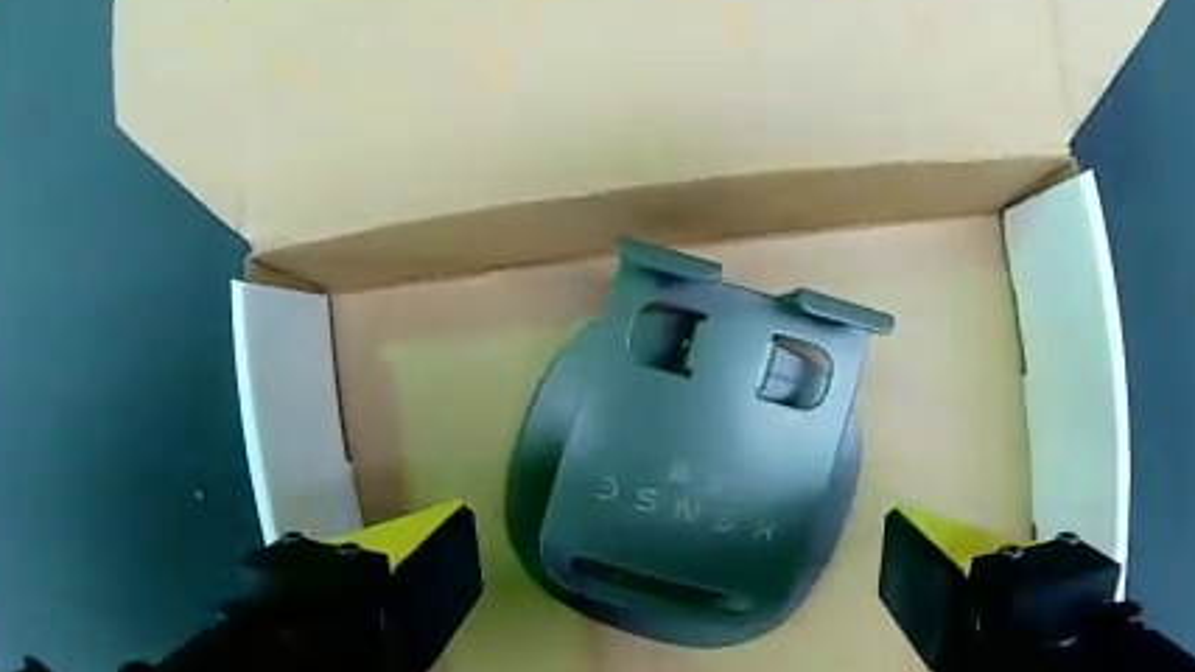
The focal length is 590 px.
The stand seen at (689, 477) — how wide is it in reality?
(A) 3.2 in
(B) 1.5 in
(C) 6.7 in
A
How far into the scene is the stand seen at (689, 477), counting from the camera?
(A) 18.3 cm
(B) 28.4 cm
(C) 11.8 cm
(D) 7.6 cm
C
